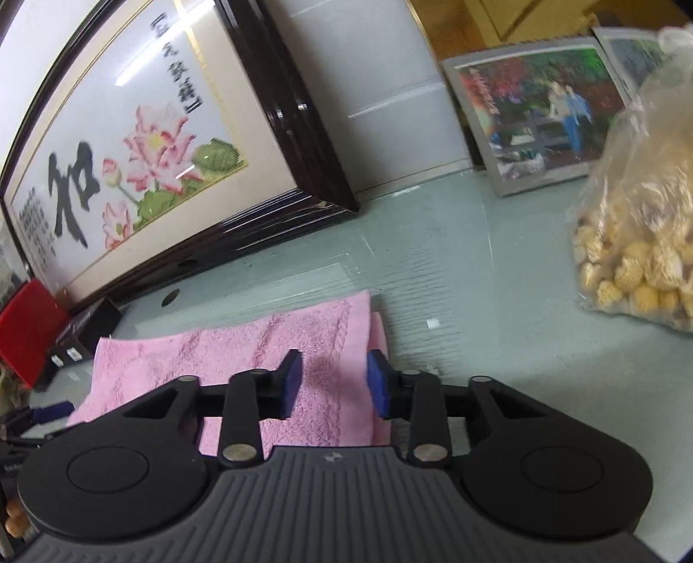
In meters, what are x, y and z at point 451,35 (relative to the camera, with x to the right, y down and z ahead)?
(0.111, -0.239, 0.228)

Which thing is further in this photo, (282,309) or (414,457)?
(282,309)

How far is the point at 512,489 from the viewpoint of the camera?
4.2cm

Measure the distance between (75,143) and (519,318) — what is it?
2.038 feet

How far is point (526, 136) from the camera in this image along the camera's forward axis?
22.7cm

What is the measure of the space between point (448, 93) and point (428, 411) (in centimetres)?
29.7

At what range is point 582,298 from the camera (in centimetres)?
14.2

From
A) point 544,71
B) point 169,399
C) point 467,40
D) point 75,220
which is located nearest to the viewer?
point 169,399

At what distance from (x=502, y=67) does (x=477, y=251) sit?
0.186m

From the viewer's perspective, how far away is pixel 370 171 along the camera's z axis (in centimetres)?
36.9

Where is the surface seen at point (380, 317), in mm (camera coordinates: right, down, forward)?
(28, 22, 201)

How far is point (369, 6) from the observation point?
253 mm

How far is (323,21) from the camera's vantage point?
0.270 m

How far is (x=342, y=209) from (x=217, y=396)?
26.0 centimetres

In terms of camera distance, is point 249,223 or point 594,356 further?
point 249,223

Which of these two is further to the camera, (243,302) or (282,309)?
(243,302)

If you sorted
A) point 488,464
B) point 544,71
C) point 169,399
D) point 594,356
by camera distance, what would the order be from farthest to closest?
point 544,71 → point 594,356 → point 169,399 → point 488,464

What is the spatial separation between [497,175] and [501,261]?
9.6 cm

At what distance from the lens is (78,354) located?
1.252 feet

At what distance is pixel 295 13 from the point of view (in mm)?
265

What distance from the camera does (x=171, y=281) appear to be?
1.437 feet

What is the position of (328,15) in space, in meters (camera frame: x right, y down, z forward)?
(-0.009, -0.295, 0.265)

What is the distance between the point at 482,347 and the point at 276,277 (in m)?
0.211
